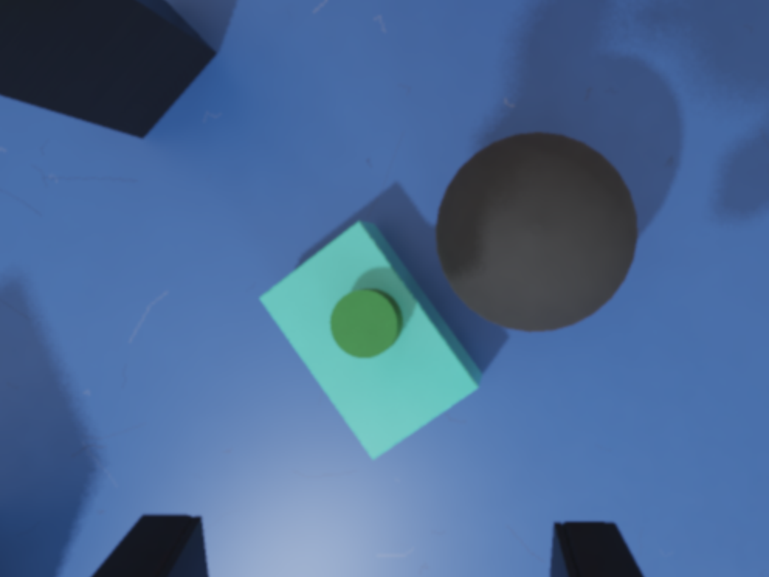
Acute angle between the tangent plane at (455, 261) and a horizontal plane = 55 deg
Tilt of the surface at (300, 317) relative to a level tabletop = 0 deg
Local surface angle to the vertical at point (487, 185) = 53 deg
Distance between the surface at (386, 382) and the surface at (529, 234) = 3 inches
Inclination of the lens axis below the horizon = 77 deg
